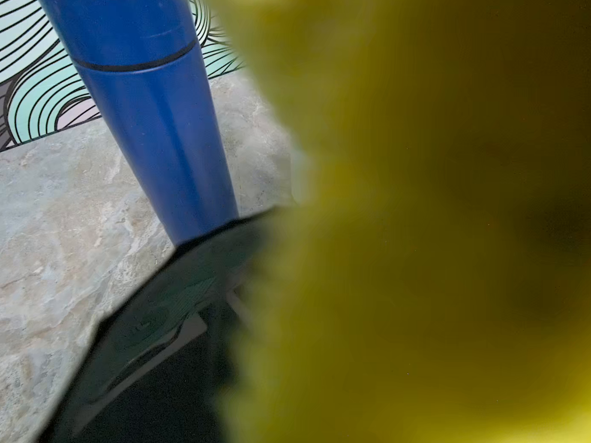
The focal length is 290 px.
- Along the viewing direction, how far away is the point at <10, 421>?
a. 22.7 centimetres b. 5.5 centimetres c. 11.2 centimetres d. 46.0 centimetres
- a. 22.7 centimetres
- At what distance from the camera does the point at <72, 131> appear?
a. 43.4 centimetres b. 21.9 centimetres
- a. 43.4 centimetres
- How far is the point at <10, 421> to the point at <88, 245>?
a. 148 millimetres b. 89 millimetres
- a. 148 millimetres
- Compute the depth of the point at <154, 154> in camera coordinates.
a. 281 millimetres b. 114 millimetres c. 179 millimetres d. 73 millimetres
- c. 179 millimetres
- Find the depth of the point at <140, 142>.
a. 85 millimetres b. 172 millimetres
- b. 172 millimetres
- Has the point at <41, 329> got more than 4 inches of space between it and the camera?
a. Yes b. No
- a. Yes
